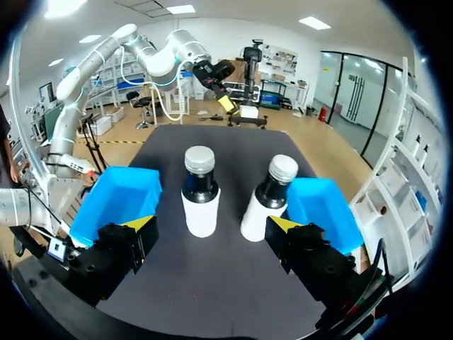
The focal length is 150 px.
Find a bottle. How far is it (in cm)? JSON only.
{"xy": [270, 196], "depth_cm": 21.6}
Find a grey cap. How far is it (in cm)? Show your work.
Location: (199, 159)
Opposite edges: (185, 160), (214, 160)
Size in pixels = 214 − 185 = 29 px
Physical size ≈ 3.8 cm
Distance from the camera = focal length × physical size ÷ size in pixels = 150 × 3.8 ÷ 29 = 19.7 cm
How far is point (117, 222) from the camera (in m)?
0.28
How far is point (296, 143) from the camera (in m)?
2.23
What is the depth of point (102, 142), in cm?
193.1
